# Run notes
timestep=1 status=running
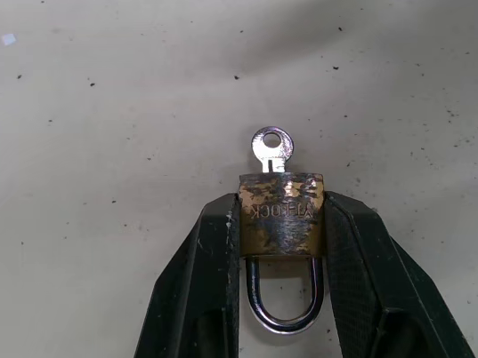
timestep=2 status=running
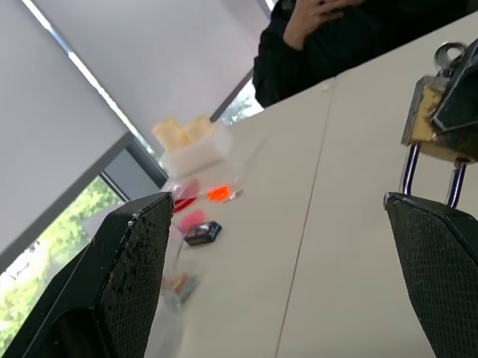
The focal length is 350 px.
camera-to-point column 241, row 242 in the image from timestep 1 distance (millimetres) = 93
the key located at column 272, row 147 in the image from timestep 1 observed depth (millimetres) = 108
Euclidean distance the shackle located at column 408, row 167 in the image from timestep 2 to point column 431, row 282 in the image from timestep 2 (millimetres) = 58
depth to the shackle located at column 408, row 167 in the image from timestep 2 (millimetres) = 125
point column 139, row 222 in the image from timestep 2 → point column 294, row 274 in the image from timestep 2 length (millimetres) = 272
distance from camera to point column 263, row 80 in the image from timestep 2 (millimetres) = 979
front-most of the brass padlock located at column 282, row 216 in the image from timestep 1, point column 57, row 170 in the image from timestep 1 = brass padlock located at column 282, row 216 in the image from timestep 1
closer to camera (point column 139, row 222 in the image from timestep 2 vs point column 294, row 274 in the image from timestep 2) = point column 139, row 222 in the image from timestep 2
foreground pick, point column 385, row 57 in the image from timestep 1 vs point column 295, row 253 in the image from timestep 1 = point column 295, row 253 in the image from timestep 1
